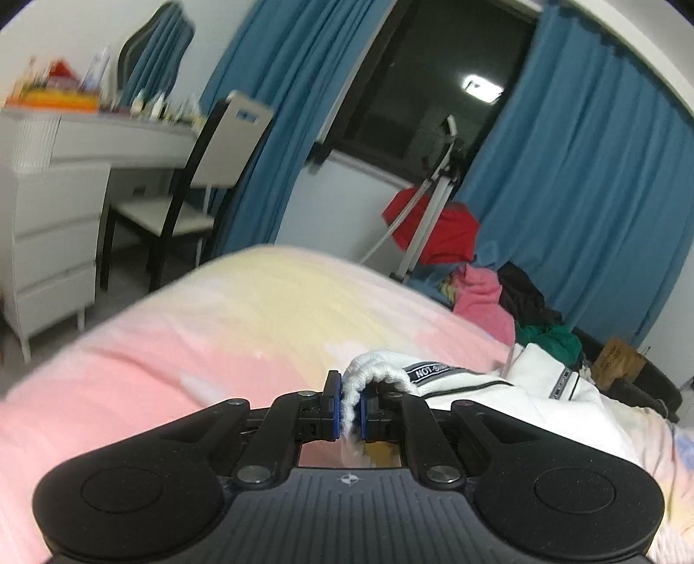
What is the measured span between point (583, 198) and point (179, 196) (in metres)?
1.955

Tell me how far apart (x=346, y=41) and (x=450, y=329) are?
5.442ft

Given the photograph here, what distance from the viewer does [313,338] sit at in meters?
0.410

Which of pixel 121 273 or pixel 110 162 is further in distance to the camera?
pixel 121 273

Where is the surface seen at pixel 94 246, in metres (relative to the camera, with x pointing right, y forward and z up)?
(-0.913, 0.889, 0.197)

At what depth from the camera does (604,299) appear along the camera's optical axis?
4.812ft

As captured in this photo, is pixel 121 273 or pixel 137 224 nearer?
pixel 137 224

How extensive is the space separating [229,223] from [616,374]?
2289mm

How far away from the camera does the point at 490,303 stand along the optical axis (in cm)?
138.6

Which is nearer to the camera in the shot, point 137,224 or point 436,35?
point 137,224

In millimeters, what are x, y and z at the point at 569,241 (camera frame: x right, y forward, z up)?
(1230, 1473, 331)

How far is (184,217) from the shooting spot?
1289mm

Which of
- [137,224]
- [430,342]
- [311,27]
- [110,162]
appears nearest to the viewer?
[430,342]

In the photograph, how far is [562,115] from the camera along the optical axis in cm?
126.0

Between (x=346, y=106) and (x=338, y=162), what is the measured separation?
0.360m

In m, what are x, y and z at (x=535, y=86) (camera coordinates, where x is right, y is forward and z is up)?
(1.012, 1.244, 1.157)

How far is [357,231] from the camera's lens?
175.9 centimetres

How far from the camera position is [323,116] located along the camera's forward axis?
1.521 meters

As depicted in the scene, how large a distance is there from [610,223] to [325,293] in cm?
180.1

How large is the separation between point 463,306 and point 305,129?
1.191m

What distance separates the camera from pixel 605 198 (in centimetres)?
132.0

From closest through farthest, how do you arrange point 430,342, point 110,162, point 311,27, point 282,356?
point 282,356, point 430,342, point 110,162, point 311,27

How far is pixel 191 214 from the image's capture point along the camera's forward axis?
135.6 cm
